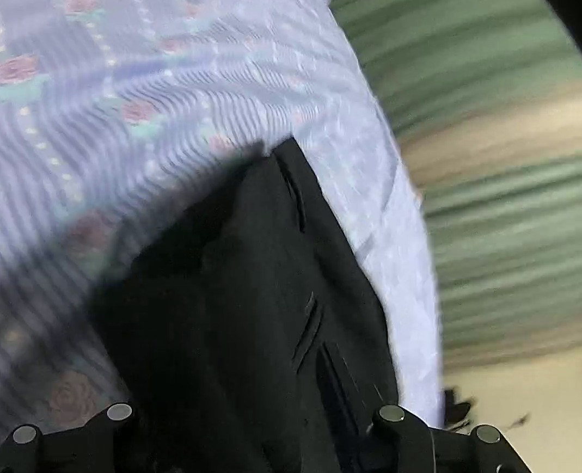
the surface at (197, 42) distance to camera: 17.4 cm
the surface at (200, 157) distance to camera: 15.8 cm
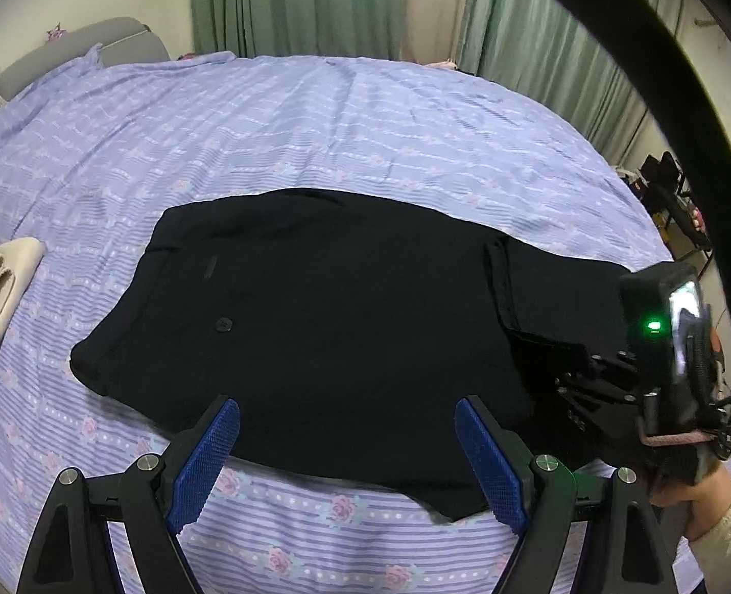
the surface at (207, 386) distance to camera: 18.6 cm
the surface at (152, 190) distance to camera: 32.9 cm
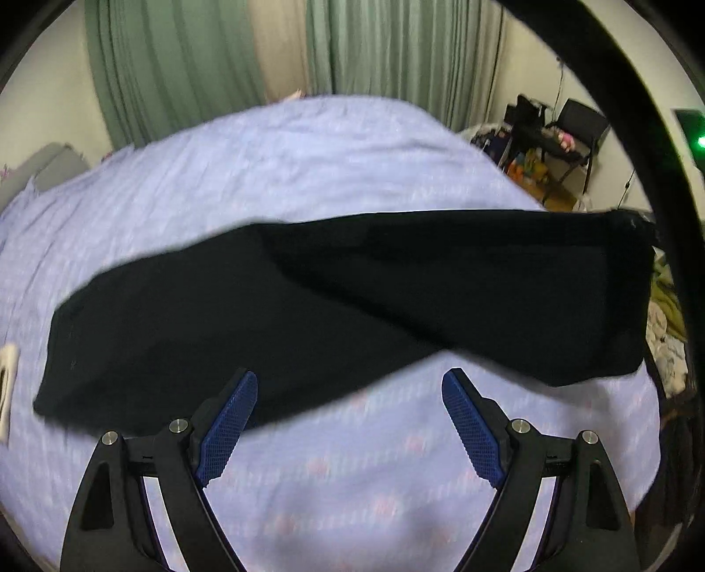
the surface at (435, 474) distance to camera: 19.3 cm
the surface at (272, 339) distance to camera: 27.1 cm
